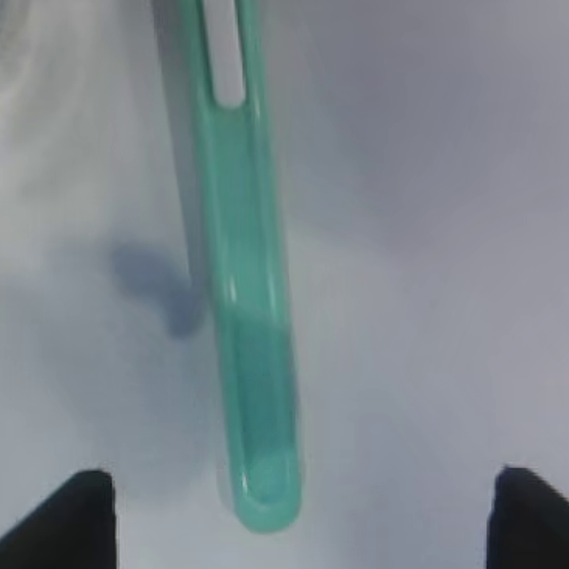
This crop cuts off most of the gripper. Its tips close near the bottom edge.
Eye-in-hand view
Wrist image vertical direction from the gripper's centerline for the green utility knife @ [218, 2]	up
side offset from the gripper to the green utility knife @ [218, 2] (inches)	0.6 left
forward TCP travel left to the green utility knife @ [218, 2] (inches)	2.2
